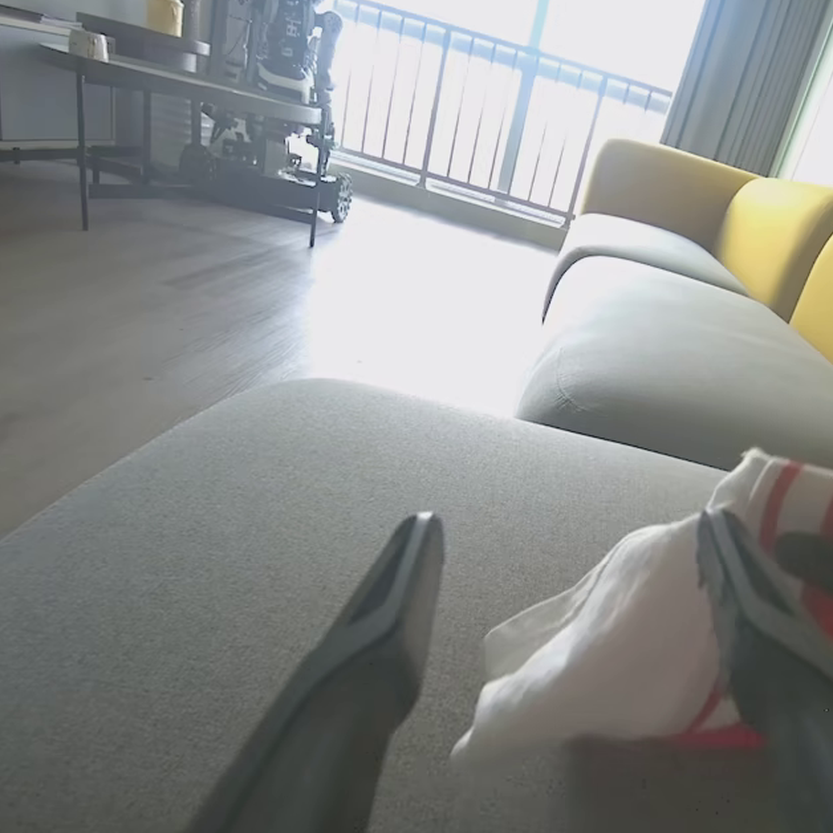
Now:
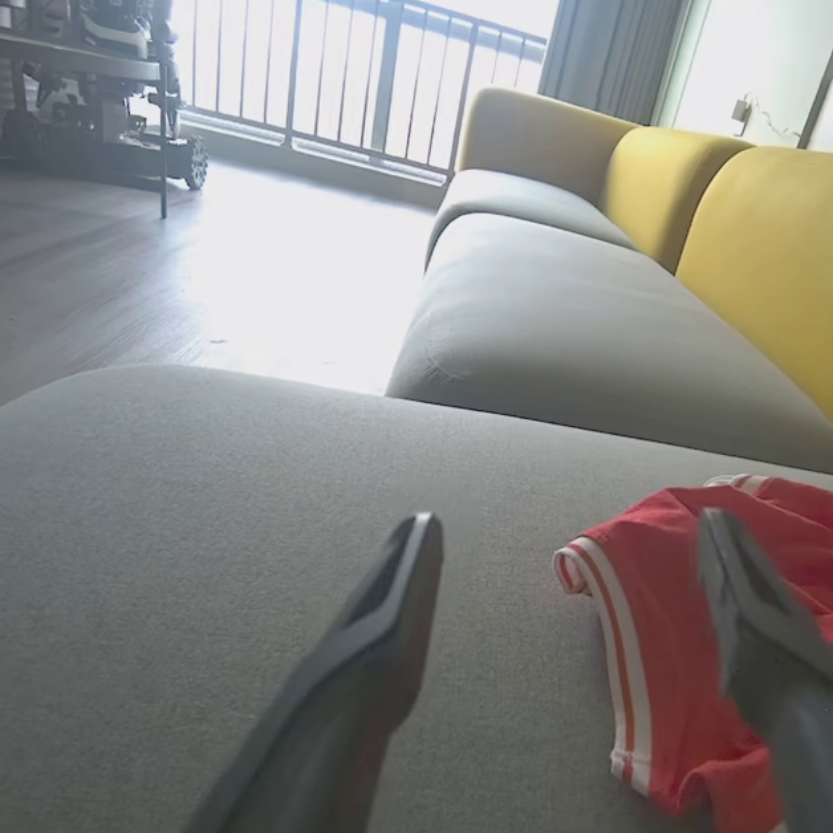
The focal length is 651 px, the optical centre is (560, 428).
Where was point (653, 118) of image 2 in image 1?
[772, 169]
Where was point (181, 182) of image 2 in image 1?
[327, 215]
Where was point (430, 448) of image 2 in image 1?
[574, 470]
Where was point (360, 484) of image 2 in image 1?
[518, 495]
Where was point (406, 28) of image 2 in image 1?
[540, 80]
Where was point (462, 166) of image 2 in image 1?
[582, 210]
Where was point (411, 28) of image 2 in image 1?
[545, 80]
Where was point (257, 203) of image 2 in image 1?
[392, 237]
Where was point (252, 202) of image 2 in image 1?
[389, 235]
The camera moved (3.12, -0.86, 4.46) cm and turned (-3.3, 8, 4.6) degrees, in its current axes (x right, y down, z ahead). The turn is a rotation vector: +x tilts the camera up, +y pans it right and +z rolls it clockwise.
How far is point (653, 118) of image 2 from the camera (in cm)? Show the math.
In image 1: (772, 169)
Lens distortion: small
Corrected for the turn = (772, 169) rotated by (3.3, -8, -4.6) degrees = (657, 121)
Disparity in x = 657 - 653 = 4 px, too small to triangulate
Depth by eye ≈ 306.5 cm
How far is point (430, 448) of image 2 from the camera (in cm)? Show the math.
In image 1: (574, 470)
Lens distortion: small
Corrected for the turn = (574, 470) rotated by (3.3, -8, -4.6) degrees = (485, 435)
Disparity in x = 485 - 430 = 55 px
Pixels from centre = 485 - 560 = -75 px
Depth = (focal length * move right - pixels from centre * move ahead) / disparity = (651 * 3.12 - (-75) * 4.46) / 55 = (2031.12 - (-334.5)) / 55 = 2365.62 / 55 = 43.0 cm
